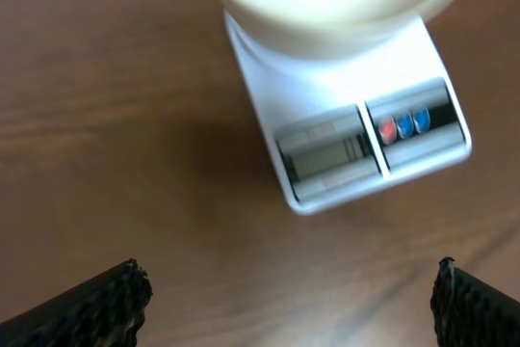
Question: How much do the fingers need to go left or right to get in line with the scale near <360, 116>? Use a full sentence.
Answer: The left-right offset of the scale near <360, 116> with respect to the end effector is 5.1 cm right.

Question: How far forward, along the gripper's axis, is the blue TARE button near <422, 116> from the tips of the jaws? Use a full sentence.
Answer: Along the tool axis, the blue TARE button near <422, 116> sits beyond the tool tip by 16.4 cm.

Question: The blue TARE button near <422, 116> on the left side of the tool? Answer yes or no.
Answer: no

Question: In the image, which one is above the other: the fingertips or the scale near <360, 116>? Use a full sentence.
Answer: The scale near <360, 116> appears above the fingertips in the image.

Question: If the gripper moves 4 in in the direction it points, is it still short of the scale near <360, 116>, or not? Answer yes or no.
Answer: yes

